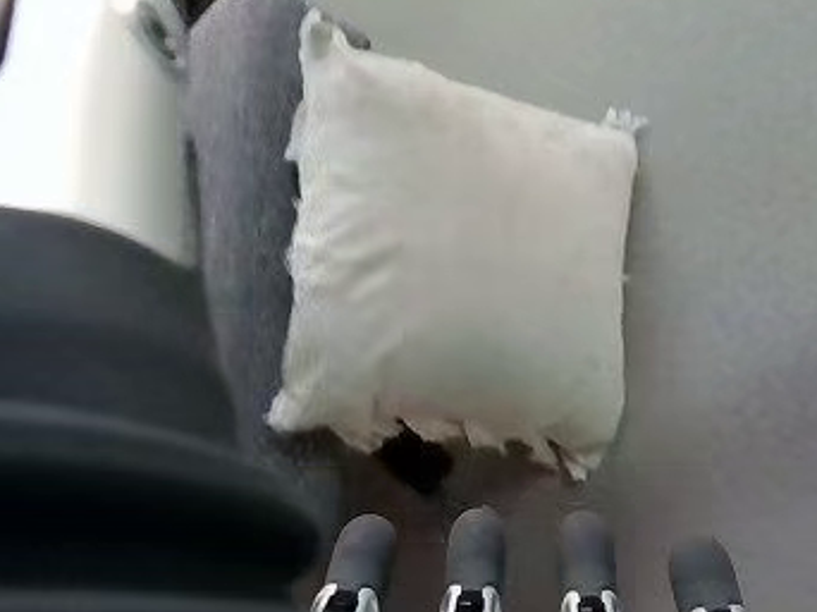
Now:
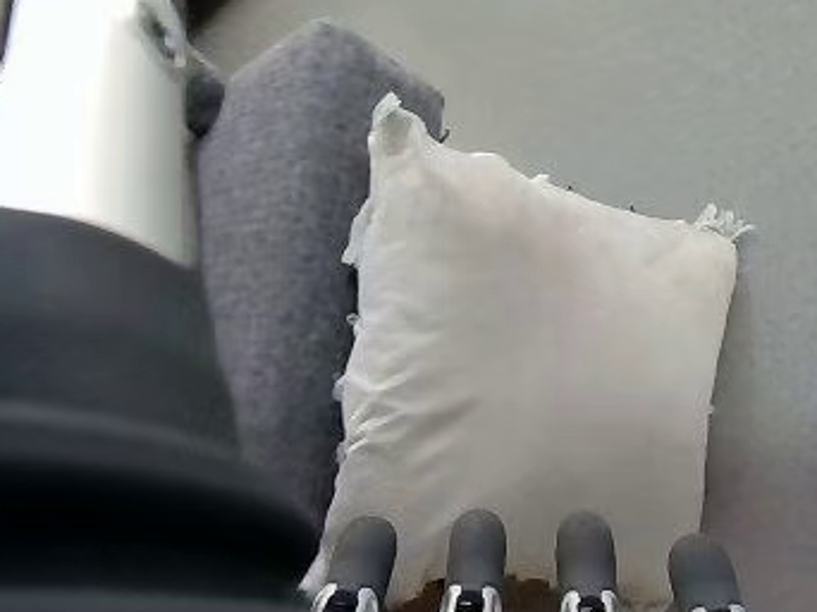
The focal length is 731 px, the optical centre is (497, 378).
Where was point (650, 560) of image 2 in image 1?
[579, 402]
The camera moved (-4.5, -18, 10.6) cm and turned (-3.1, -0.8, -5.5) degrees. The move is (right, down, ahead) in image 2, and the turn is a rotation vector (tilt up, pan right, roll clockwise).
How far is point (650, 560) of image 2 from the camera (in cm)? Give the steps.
Same point in image 1: (579, 402)
Lens distortion: small
Without the rotation = (579, 402) rotated by (3.1, 0.8, 5.5) degrees = (589, 371)
Parallax in y = 371 - 560 = -189 px
Pixels from centre = 371 - 378 = -7 px
Depth = (focal length × move down - pixels from centre × move ahead) / parallax = (731 × (-18) - (-7) × 10.6) / (-189) = (-13158 - (-74.2)) / (-189) = -13083.8 / (-189) = 69.2 cm
